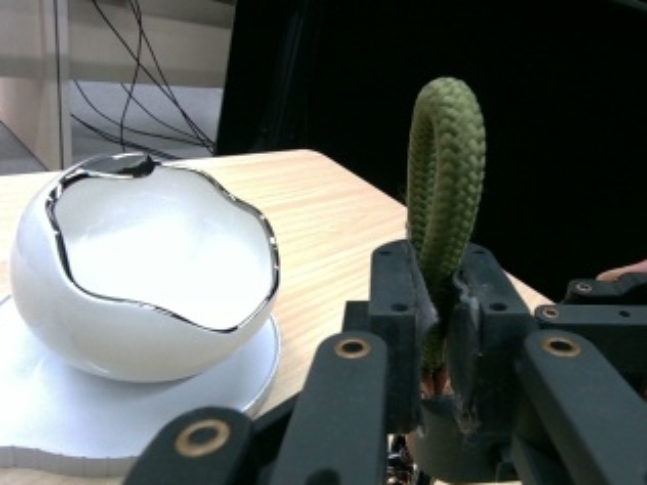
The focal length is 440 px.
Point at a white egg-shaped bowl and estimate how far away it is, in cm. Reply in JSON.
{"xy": [144, 252], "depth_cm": 28.2}
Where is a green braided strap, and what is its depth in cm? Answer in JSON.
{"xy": [449, 138], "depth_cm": 8.0}
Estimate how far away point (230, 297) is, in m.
0.30
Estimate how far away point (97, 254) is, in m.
0.25
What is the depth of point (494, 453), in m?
0.11
